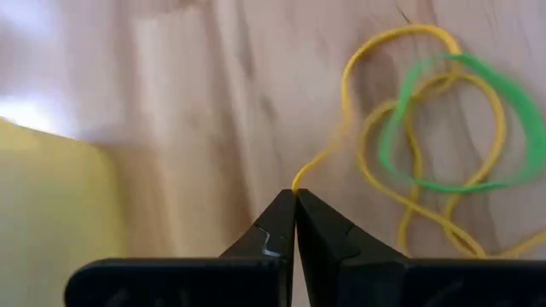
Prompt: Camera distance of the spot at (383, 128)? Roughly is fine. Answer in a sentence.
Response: That's 12 cm.

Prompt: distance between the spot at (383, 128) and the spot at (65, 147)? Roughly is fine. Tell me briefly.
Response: 13 cm or so.

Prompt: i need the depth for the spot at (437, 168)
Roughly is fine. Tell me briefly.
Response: Estimated at 11 cm.

